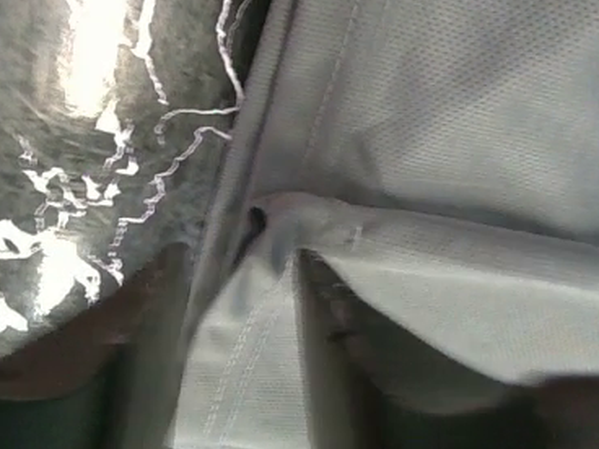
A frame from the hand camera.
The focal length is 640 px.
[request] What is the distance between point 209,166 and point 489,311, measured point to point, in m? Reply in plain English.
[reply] A straight line from point 209,166 to point 489,311 would be 0.090 meters long.
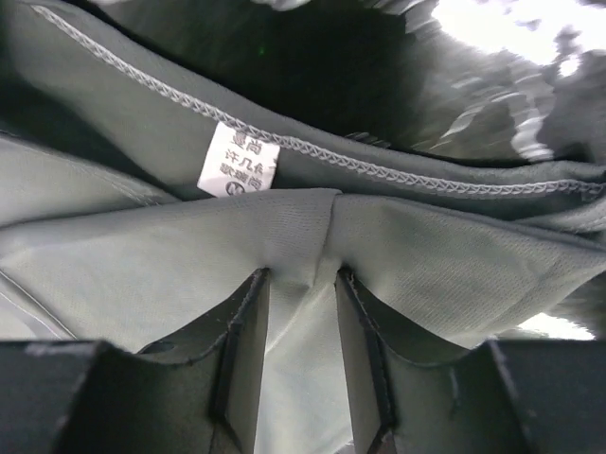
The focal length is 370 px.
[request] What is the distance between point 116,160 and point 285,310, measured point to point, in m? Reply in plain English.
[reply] A straight line from point 116,160 to point 285,310 would be 0.086 meters long.
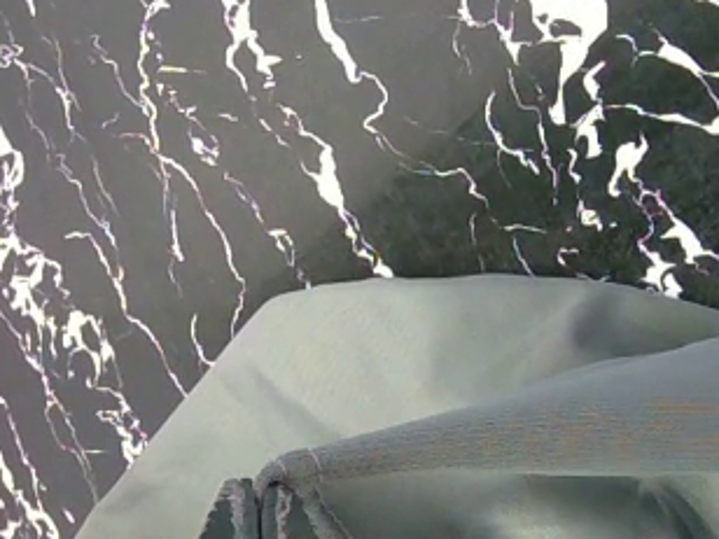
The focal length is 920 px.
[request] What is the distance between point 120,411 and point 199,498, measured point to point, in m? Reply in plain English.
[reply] A straight line from point 120,411 to point 199,498 would be 0.084 meters long.
